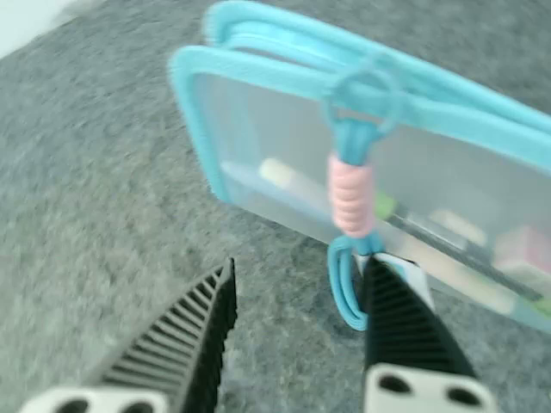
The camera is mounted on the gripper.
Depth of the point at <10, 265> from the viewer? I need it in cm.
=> ~24.9 cm
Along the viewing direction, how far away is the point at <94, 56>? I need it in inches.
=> ~11.3 in
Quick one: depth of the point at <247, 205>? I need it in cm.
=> ~21.9 cm
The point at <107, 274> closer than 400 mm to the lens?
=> Yes
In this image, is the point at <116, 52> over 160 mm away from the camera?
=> Yes
